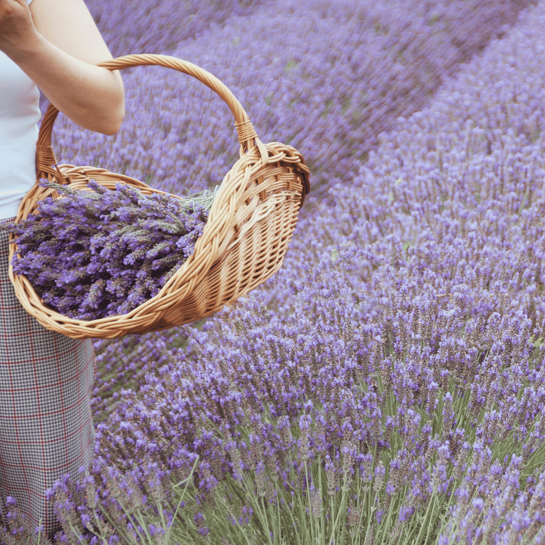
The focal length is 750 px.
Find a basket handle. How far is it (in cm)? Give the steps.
Location: (163, 61)
Edge pixels: (41, 128), (233, 96)
Size in pixels = √((233 − 41)² + (128 − 96)²) = 195 px
Actual size ≈ 28.5 cm
Depth = focal length × actual size / size in pixels = 750 × 28.5 / 195 = 109.6 cm
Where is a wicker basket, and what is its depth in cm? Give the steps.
Location: (223, 237)
Edge pixels: (20, 298), (308, 172)
Size in pixels = √((308 − 20)² + (298 − 172)²) = 314 px
Actual size ≈ 44.3 cm
Depth = focal length × actual size / size in pixels = 750 × 44.3 / 314 = 105.8 cm
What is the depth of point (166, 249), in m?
0.99
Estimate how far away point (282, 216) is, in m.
1.18
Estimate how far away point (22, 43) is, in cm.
89.7
